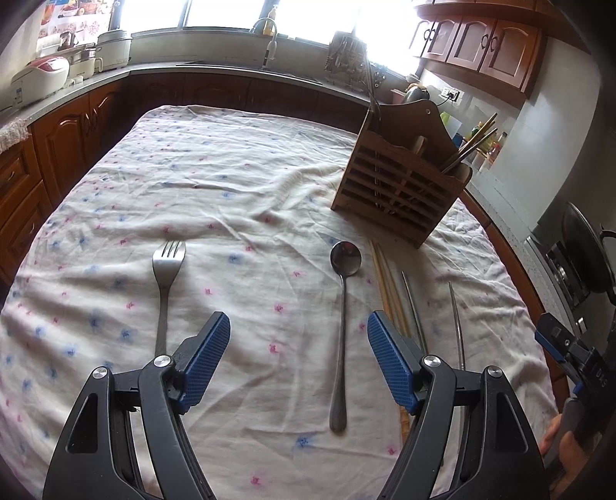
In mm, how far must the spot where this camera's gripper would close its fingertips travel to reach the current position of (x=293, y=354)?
55

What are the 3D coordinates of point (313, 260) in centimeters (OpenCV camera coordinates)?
(1.7, 0.8, 23.7)

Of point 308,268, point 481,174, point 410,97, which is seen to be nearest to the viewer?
point 308,268

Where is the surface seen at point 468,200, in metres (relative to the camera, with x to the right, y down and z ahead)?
(0.511, -0.154, 0.556)

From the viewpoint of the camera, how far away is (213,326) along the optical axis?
99mm

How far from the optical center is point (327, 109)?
3.556 feet

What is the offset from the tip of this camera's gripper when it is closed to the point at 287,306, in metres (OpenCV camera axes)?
(-0.007, 0.010, 0.063)

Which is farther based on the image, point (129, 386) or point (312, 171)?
point (312, 171)

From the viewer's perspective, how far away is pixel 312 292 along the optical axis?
0.209 m

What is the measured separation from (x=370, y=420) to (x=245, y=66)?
1714mm

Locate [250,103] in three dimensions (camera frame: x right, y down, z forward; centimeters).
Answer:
(-23.4, -76.8, 103.8)

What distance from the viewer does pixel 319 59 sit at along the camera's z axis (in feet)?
4.054

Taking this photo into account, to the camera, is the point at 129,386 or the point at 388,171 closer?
the point at 129,386

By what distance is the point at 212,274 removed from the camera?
0.193m

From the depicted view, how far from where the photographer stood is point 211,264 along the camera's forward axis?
200mm

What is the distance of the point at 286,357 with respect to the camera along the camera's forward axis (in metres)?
0.164

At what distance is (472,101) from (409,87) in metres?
0.478

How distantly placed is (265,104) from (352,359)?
1.236m

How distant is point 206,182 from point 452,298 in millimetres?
349

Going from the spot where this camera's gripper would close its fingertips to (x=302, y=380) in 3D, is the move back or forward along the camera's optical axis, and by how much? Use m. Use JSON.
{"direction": "forward", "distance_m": 0.024}

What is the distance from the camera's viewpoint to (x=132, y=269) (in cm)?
17.1

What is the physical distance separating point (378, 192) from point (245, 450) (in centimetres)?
29.6

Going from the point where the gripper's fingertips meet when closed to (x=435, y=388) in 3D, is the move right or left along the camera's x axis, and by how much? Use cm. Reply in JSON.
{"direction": "right", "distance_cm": 4.5}

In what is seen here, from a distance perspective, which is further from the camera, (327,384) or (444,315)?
(444,315)

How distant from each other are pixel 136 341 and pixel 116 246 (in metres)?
0.100

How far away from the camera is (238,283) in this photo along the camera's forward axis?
19.5 centimetres

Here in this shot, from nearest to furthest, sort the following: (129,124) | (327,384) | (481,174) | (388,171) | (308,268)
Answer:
(327,384), (308,268), (388,171), (481,174), (129,124)
